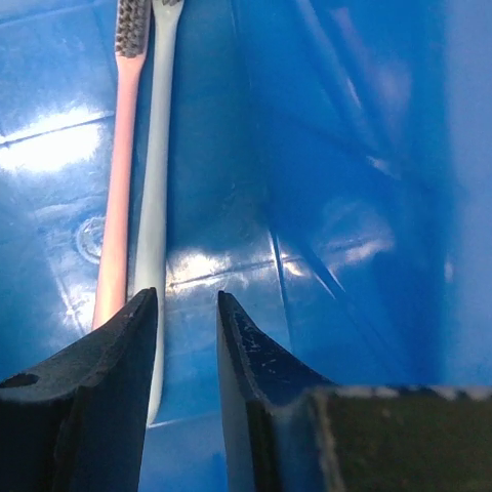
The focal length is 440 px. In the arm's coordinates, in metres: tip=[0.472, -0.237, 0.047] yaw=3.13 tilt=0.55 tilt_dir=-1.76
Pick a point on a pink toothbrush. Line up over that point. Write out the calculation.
Pink toothbrush: at (114, 233)
Where the gripper would land: (182, 272)
Gap right in the image ≈ -0.025 m
Gap up in the image ≈ 0.017 m
Image right, in the arm's axes = (cos(yaw), sin(yaw)) = (cos(3.13), sin(3.13)) = (-1.000, 0.012)
Image up, in the arm's axes = (-sin(yaw), cos(yaw)) = (-0.012, -1.000)
Move = gap right × image right + gap up × image up = -0.025 × (-1.000, 0.012) + 0.017 × (-0.012, -1.000) = (0.025, -0.017) m
Goal = tip + move = (0.472, -0.237) + (0.025, -0.017) = (0.497, -0.254) m
Distance to move = √(0.025² + (-0.017)²) = 0.030 m
Lined up before moving (within 0.02 m)? 0.030 ≥ 0.02, so no
